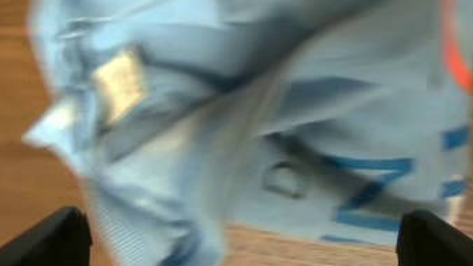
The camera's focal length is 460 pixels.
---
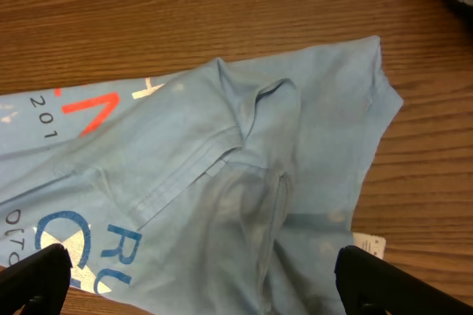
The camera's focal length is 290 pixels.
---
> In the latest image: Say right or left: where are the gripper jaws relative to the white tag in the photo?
left
